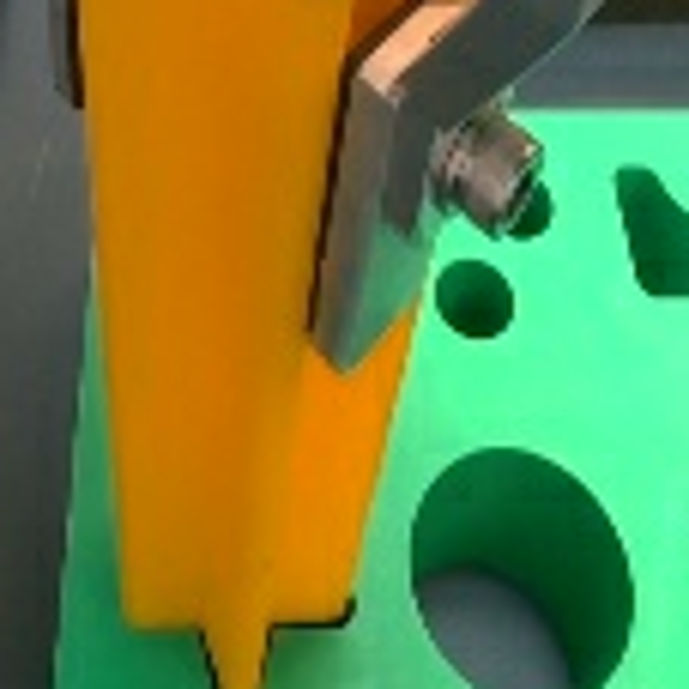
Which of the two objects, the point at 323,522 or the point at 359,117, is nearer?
the point at 359,117

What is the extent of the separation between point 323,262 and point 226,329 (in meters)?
0.027

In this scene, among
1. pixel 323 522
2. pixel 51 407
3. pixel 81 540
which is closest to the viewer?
pixel 323 522

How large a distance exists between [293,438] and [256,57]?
6.1cm

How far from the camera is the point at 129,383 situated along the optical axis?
174mm

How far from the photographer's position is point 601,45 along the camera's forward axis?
0.409 m

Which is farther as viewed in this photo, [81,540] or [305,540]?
[81,540]

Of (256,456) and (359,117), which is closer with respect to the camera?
(359,117)

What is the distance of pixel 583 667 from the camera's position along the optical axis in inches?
10.59

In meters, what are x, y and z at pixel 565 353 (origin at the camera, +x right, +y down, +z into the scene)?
(0.059, 0.002, 0.273)

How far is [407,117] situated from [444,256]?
163mm

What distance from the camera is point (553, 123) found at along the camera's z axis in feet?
1.027

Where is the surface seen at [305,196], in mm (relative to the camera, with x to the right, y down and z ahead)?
(-6, -16, 140)

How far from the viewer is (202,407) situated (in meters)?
0.178

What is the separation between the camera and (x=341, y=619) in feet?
0.748

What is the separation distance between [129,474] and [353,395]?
49mm

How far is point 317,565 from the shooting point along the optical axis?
0.672 feet

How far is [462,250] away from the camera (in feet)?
0.938

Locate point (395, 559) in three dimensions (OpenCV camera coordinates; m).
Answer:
(0.012, 0.040, 0.240)

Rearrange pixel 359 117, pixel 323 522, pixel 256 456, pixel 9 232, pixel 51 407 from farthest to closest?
pixel 9 232
pixel 51 407
pixel 323 522
pixel 256 456
pixel 359 117

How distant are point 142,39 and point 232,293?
3.6 cm

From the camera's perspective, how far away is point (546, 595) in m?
0.282

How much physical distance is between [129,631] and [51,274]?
0.140 metres
